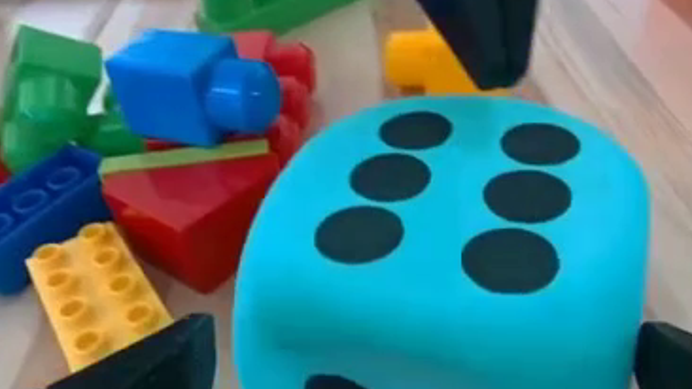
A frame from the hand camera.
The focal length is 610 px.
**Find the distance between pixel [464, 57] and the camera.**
134 mm.

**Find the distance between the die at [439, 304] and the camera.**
101 mm.

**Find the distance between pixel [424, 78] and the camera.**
302 mm.

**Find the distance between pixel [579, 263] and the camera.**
104 mm.

